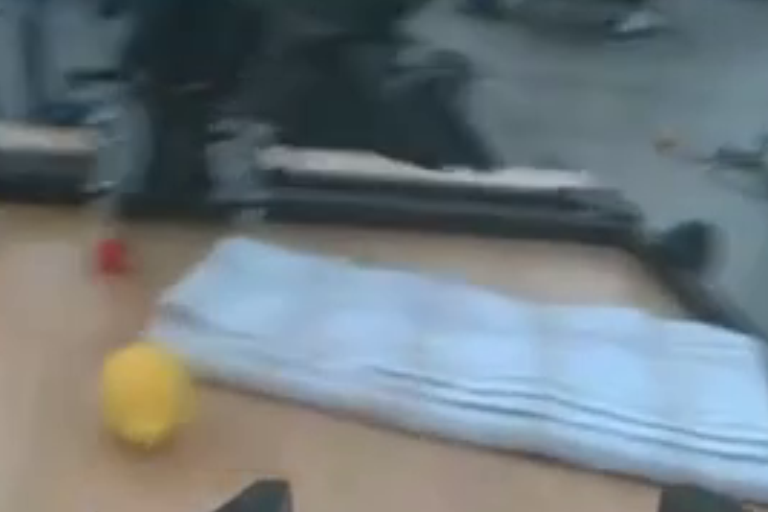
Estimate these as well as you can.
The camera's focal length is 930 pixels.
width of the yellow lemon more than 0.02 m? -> yes
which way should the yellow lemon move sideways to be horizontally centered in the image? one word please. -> right
